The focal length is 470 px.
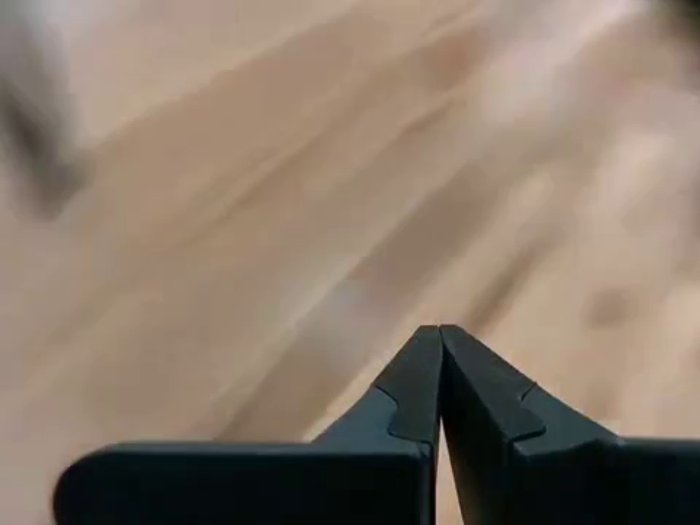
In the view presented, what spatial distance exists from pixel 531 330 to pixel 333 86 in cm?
20.3

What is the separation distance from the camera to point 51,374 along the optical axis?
0.699 ft

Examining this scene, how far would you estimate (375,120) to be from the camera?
30.6 centimetres

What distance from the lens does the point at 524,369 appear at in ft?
0.957

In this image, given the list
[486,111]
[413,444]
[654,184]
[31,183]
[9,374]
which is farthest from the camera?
[654,184]

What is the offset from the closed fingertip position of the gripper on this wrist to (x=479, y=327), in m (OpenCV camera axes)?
(0.059, 0.021, 0.181)

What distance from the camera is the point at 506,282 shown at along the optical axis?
307 millimetres

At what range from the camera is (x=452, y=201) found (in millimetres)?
310

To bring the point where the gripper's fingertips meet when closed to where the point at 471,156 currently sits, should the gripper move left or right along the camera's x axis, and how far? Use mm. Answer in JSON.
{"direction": "right", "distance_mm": 64}

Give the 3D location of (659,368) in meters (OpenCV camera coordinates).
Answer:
(0.234, 0.080, 0.332)

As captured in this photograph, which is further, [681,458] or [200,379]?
[200,379]

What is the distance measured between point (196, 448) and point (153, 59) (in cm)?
27.9

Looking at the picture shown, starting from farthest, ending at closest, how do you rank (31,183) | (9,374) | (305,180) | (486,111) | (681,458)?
(486,111), (305,180), (31,183), (9,374), (681,458)

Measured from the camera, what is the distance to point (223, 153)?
0.266m

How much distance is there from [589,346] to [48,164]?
0.336 m

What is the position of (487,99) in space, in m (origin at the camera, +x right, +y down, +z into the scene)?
(0.104, -0.123, 0.348)

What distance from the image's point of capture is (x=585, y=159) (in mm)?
369

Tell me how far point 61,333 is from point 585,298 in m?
0.315

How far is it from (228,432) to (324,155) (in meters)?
0.161

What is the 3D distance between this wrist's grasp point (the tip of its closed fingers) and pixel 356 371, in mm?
154

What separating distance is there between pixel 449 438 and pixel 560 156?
1.081 ft

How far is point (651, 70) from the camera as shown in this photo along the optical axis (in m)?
0.440

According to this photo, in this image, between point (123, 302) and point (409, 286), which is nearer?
point (123, 302)

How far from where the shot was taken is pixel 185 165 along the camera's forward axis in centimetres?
25.7

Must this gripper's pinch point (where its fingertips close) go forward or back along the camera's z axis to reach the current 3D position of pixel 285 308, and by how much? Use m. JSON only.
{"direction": "forward", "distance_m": 0.145}

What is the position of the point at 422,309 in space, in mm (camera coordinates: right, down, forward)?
(44, 28, 279)

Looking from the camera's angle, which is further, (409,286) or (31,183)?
(409,286)
